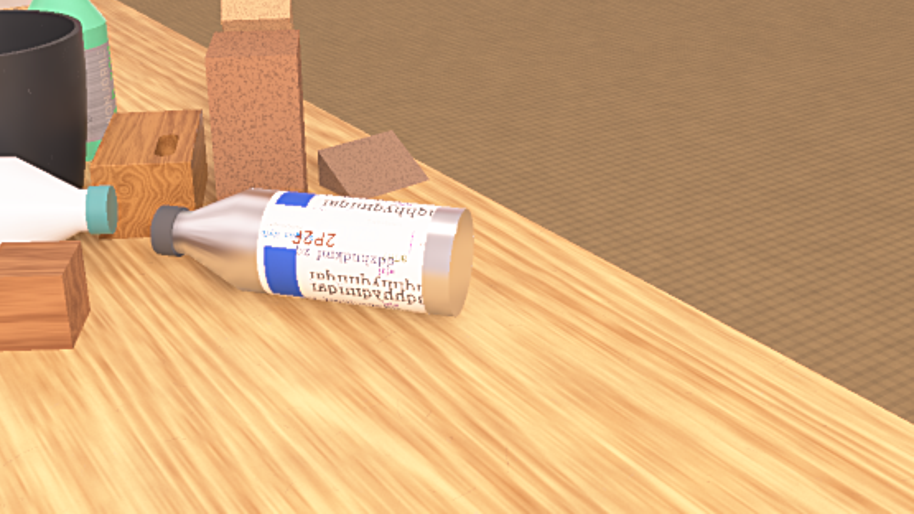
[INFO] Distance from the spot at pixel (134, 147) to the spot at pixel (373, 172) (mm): 170 millimetres
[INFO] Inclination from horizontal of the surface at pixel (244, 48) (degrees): 1°
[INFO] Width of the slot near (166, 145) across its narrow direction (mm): 14 millimetres
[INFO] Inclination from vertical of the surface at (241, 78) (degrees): 0°
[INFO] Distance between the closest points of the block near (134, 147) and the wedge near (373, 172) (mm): 82 millimetres
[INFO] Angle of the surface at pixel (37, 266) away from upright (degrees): 90°
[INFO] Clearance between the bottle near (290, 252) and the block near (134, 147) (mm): 44 millimetres
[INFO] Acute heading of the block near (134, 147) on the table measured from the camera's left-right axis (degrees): 82°
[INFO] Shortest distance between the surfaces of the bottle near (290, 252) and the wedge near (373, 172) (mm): 109 millimetres
